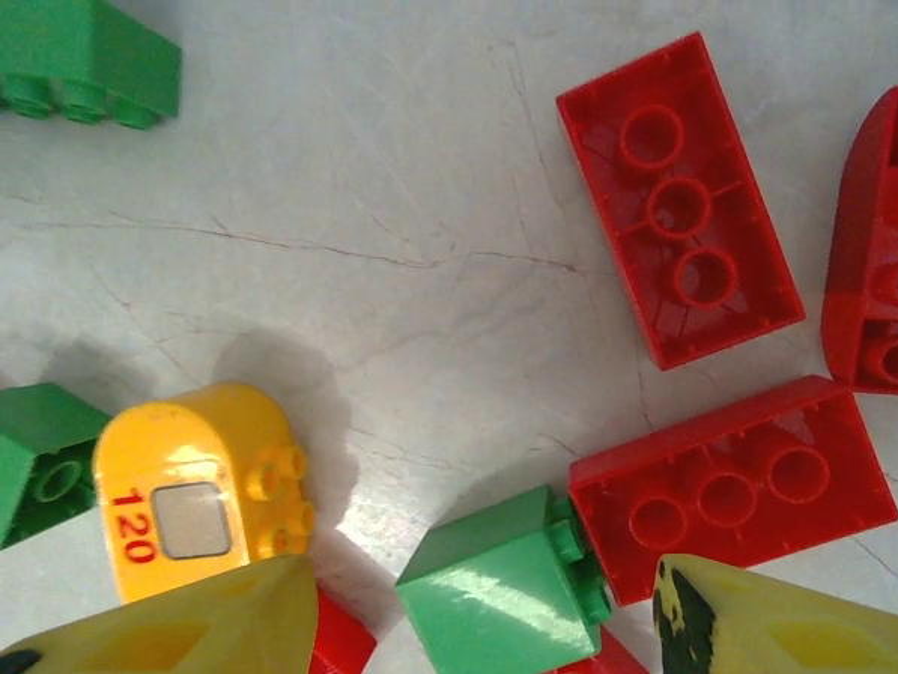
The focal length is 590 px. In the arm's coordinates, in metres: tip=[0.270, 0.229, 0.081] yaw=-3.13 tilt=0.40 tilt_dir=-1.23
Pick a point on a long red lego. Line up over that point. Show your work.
Long red lego: at (653, 134)
Spot straight below the gripper: (517, 472)
Error right in the picture: about 0.032 m
Error up in the picture: about 0.082 m
Picture right, in the arm's axes = (cos(yaw), sin(yaw)) = (cos(-3.13), sin(-3.13)) = (-1.000, -0.012)
Picture up, in the arm's axes = (-sin(yaw), cos(yaw)) = (0.012, -1.000)
Move = error right * picture right + error up * picture up = 0.032 * (-1.000, -0.012) + 0.082 * (0.012, -1.000) = (-0.031, -0.082) m
Goal = tip + move = (0.270, 0.229) + (-0.031, -0.082) = (0.239, 0.147) m
Distance to move = sqrt((-0.031)^2 + (-0.082)^2) = 0.088 m
Lined up already (within 0.02 m)? 0.088 >= 0.02, so no
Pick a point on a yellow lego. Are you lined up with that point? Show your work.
Yellow lego: at (199, 470)
Spot straight below the gripper: (517, 472)
Error right in the picture: about -0.074 m
Error up in the picture: about 0.006 m
Picture right, in the arm's axes = (cos(yaw), sin(yaw)) = (cos(-3.13), sin(-3.13)) = (-1.000, -0.012)
Picture up, in the arm's axes = (-sin(yaw), cos(yaw)) = (0.012, -1.000)
Move = error right * picture right + error up * picture up = -0.074 * (-1.000, -0.012) + 0.006 * (0.012, -1.000) = (0.074, -0.005) m
Goal = tip + move = (0.270, 0.229) + (0.074, -0.005) = (0.344, 0.224) m
Distance to move = sqrt(0.074^2 + (-0.005)^2) = 0.074 m
Lined up (within 0.02 m)? 0.074 >= 0.02, so no
